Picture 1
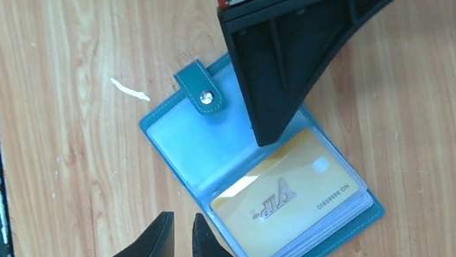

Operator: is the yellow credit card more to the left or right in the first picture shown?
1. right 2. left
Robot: 1
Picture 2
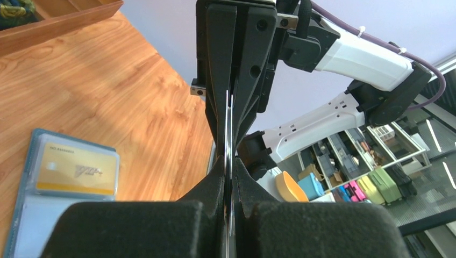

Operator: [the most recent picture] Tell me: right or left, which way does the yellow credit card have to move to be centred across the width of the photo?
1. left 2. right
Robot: 2
